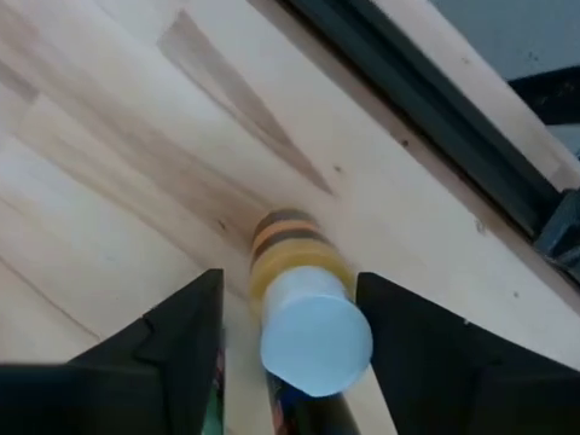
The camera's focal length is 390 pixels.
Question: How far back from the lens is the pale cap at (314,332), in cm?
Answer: 9 cm

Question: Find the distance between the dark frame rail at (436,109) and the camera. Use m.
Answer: 0.18 m

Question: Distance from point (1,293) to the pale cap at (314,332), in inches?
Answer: 7 in

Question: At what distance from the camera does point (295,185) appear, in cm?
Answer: 19 cm

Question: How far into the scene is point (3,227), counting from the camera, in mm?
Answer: 173 mm

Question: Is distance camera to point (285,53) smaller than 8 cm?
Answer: no

